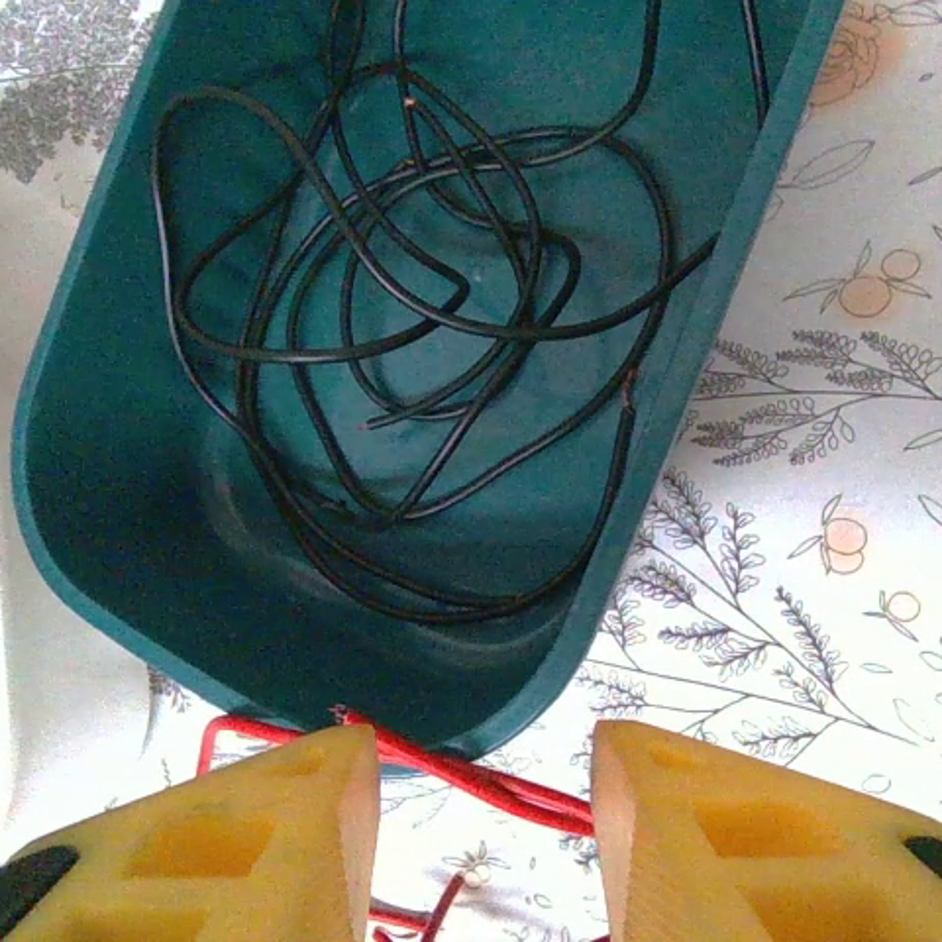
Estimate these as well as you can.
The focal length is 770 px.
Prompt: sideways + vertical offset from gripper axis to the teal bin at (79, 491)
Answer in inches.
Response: It's 4.3 in left and 0.9 in down.

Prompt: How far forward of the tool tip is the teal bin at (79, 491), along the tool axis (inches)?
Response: 4.6 in from the fingertips.

